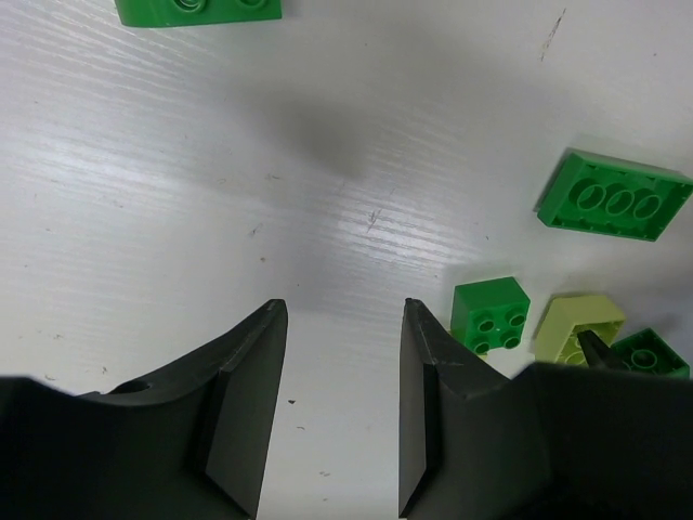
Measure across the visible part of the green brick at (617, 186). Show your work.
Physical size ≈ 3.5 cm
Endpoints: (608, 234), (623, 160)
Size in the image = √((623 - 608)² + (234 - 160)²) = 76 px
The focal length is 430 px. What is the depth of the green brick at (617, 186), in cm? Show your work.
Depth = focal length · physical size / size in the image = 430 · 3.5 / 76 = 19.8 cm
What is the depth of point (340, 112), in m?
0.154
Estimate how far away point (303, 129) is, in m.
0.156
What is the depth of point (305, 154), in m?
0.162
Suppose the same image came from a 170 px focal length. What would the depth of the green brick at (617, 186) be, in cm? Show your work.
Depth = focal length · physical size / size in the image = 170 · 3.5 / 76 = 7.8 cm
